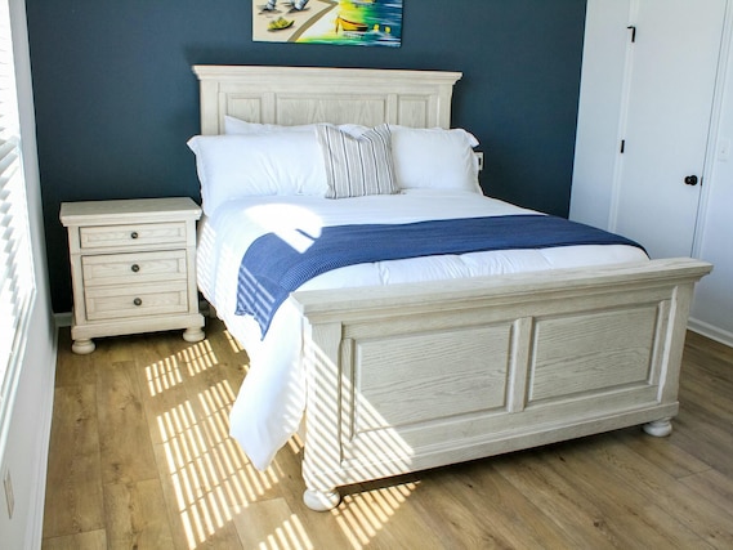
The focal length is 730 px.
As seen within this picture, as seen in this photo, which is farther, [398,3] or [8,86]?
[398,3]

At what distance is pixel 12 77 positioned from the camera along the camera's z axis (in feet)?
8.66

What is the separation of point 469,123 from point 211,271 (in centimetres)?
203

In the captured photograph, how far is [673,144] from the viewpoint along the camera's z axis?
4063mm

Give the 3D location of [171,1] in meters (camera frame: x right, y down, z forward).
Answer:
(-0.99, -1.39, 3.70)

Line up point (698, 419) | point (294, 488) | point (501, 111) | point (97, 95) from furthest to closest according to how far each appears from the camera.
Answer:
point (501, 111)
point (97, 95)
point (698, 419)
point (294, 488)

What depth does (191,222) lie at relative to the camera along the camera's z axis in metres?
3.54

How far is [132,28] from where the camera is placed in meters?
3.66

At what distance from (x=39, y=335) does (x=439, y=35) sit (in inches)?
111

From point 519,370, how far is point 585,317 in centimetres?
31

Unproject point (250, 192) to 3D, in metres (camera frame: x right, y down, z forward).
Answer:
(-0.56, -0.40, 3.51)

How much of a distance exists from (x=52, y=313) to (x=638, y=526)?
9.58 feet

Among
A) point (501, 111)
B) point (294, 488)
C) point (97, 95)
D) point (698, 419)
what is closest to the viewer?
point (294, 488)

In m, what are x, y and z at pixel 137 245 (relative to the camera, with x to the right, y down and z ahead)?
(-1.10, -0.14, 3.49)

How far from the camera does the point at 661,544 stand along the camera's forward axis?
7.00 feet

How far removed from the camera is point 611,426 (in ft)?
8.77

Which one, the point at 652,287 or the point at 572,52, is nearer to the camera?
the point at 652,287

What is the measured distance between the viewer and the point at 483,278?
2362 mm

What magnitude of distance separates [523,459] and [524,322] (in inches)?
21.3

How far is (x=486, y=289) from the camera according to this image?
89.7 inches

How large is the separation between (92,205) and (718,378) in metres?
3.12

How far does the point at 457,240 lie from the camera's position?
2674mm

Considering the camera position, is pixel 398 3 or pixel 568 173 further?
pixel 568 173
